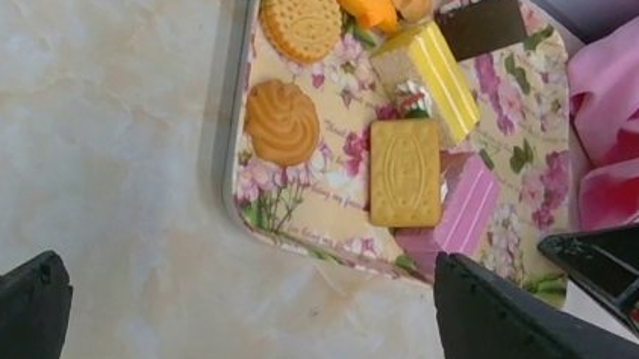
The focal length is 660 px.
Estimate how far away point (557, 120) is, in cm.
48.8
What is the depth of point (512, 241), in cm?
43.8
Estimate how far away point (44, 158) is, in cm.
24.6
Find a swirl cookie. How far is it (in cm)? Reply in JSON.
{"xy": [280, 121], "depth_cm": 30.4}
